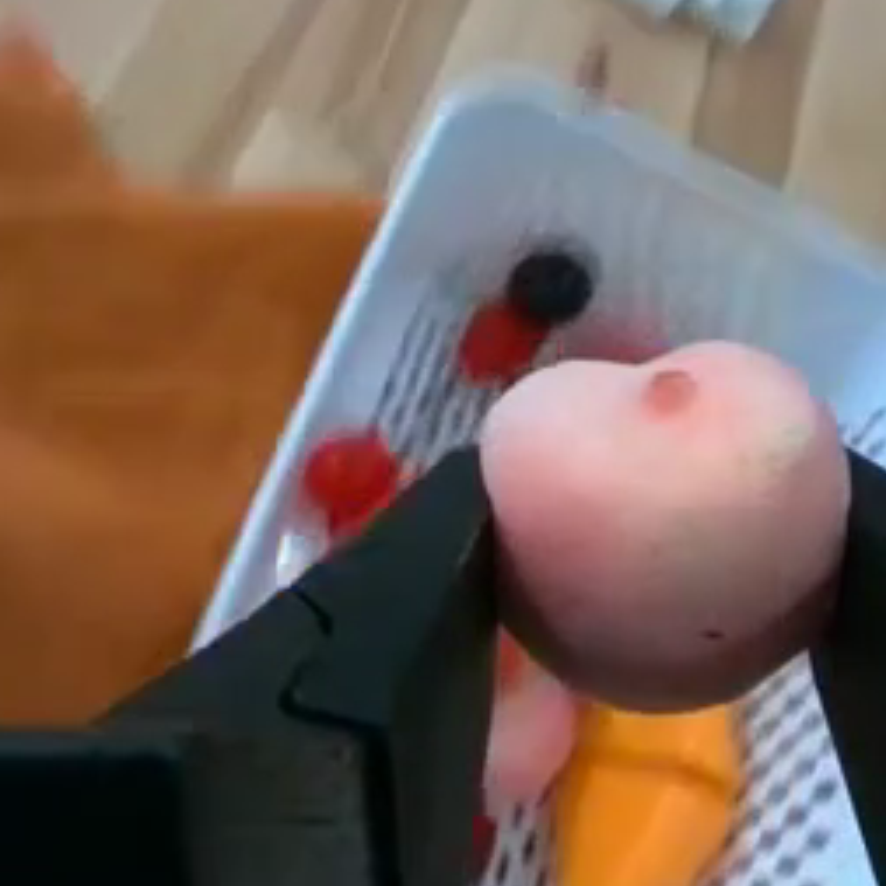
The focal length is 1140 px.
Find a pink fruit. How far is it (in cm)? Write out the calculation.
Pixel: (670, 488)
Endpoints: (650, 361), (698, 705)
Size in pixels = sqrt((698 - 650)^2 + (705 - 361)^2) = 347 px
Actual size ≈ 2.9 cm
Depth = focal length * actual size / size in pixels = 1140 * 2.9 / 347 = 9.5 cm
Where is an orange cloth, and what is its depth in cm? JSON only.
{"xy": [33, 327], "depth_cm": 29.6}
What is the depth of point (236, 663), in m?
0.065
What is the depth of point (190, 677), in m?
0.063
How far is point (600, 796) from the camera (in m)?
0.274
